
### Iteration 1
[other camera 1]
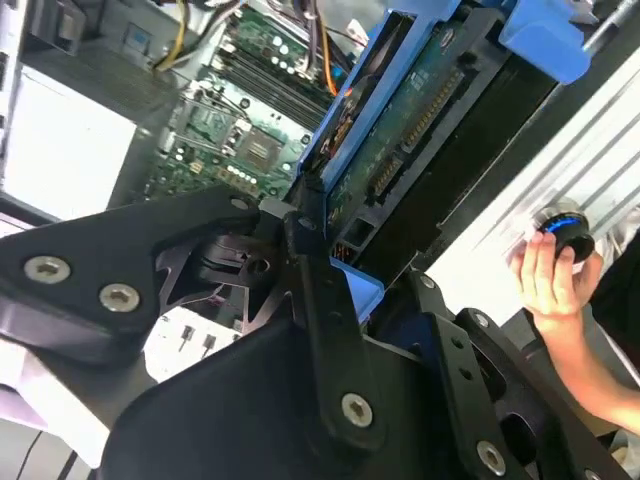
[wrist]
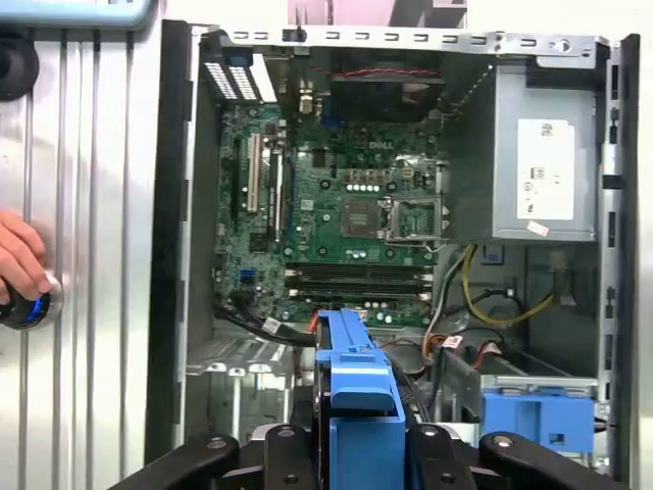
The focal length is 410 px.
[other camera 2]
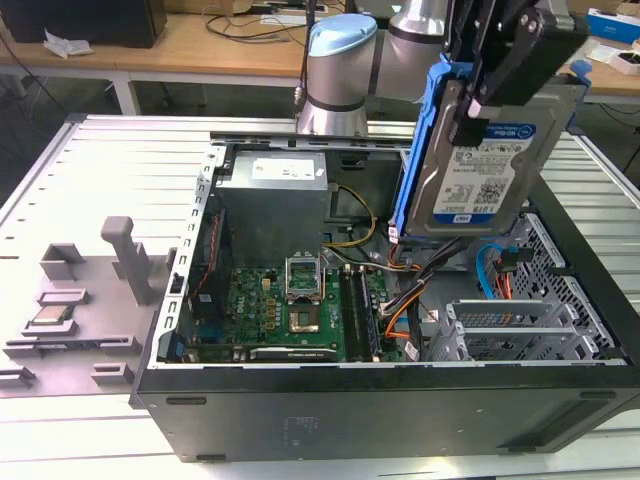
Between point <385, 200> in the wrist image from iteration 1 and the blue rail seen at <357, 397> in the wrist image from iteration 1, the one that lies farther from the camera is point <385, 200> in the wrist image from iteration 1.
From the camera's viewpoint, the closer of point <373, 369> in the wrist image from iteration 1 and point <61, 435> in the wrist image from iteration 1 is point <373, 369> in the wrist image from iteration 1.

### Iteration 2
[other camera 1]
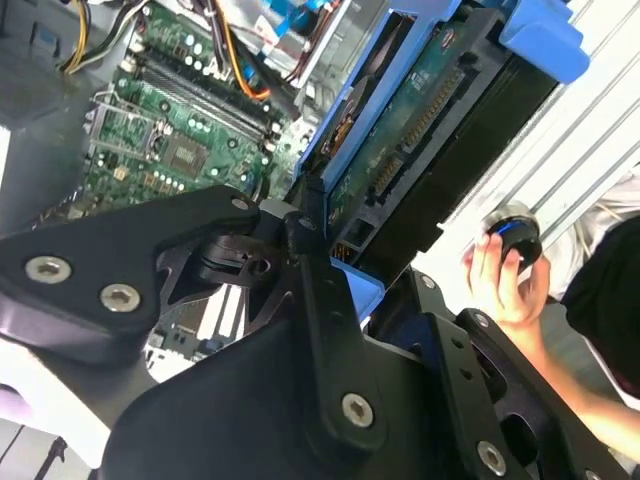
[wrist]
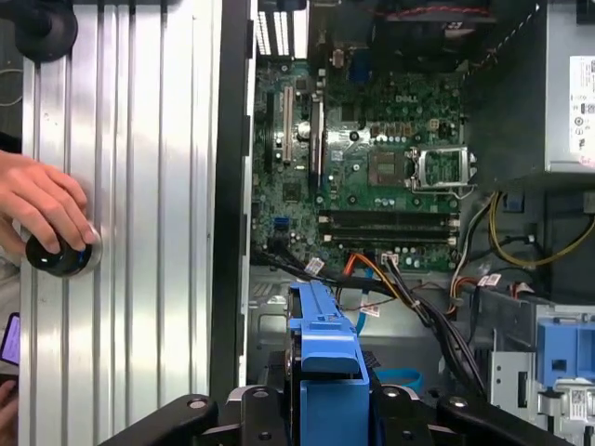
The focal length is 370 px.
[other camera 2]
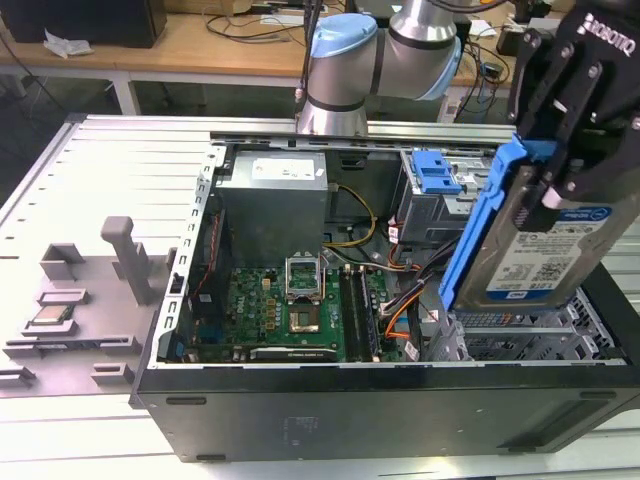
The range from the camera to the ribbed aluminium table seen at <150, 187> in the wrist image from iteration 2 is forty-five centimetres.
